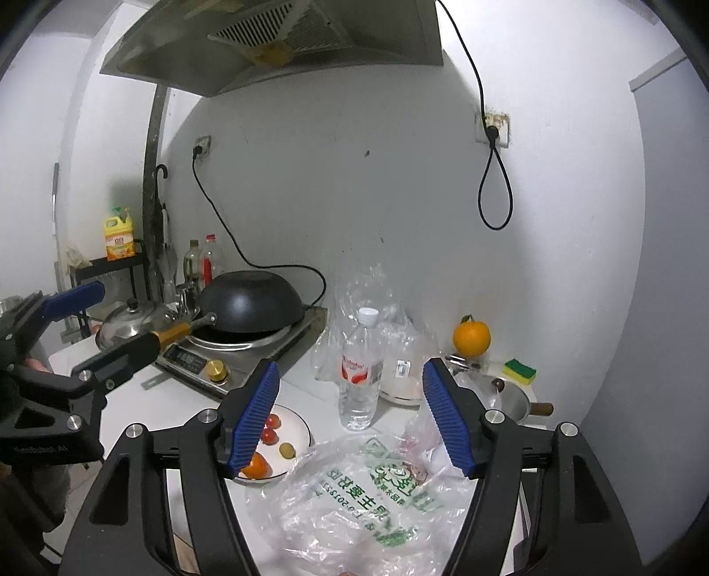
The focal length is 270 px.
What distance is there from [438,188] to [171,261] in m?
1.077

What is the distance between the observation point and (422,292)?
0.717 metres

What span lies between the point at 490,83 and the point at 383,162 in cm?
39.5

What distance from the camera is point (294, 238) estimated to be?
2.646 feet

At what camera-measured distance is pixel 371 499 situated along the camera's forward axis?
306 mm

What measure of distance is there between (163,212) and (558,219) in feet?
4.684

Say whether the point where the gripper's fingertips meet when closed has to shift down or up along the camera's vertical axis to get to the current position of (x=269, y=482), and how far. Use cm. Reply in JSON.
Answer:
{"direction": "down", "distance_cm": 23.8}

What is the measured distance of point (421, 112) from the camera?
23.37 inches

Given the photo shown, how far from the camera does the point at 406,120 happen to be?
2.011ft

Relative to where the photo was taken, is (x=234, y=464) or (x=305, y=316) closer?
(x=234, y=464)

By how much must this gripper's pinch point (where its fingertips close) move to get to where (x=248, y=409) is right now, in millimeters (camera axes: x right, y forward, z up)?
(-36, -47, -4)

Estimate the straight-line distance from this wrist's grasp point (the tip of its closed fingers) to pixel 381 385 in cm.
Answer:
42.3

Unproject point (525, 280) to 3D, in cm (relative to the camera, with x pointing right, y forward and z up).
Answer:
(46.0, 61.1, 2.4)

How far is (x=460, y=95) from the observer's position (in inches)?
21.38

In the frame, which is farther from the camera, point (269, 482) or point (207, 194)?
point (207, 194)

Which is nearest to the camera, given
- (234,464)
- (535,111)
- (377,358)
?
(234,464)

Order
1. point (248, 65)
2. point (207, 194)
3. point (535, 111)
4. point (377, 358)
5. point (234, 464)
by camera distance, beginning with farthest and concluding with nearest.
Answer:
point (207, 194), point (248, 65), point (535, 111), point (377, 358), point (234, 464)

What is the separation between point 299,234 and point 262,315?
29.8cm

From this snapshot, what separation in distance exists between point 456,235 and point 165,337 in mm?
729

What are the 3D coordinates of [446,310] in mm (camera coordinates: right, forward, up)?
(259, 706, -57)

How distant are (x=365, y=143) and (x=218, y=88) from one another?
0.654 meters

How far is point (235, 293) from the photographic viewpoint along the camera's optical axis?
60.6cm

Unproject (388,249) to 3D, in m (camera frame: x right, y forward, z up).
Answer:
(0.102, 0.720, 0.108)

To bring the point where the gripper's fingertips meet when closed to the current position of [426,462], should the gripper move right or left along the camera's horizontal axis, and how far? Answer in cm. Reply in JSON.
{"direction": "right", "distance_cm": 10.8}

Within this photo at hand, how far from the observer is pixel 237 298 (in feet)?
1.967

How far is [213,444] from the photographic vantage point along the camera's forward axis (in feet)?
0.216
